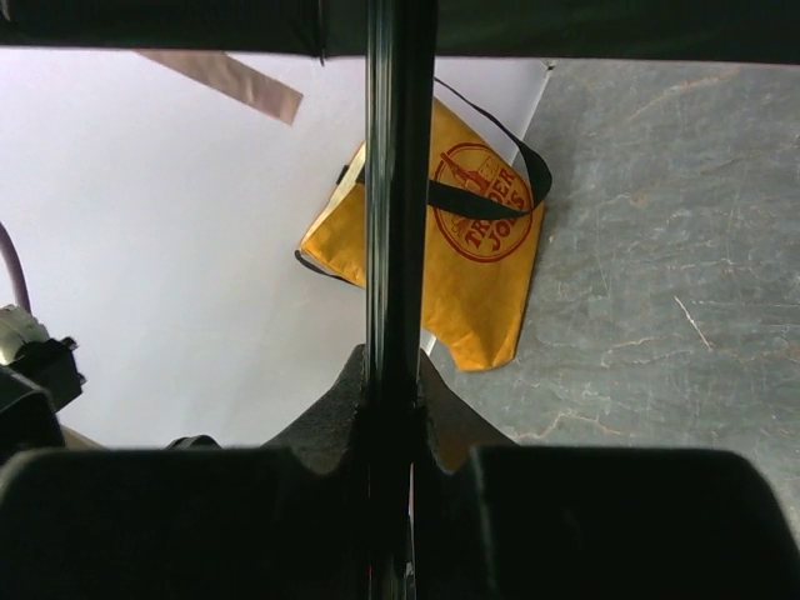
Euclidean distance to the shaft seen at <398, 188> from fingertips: 0.073 m
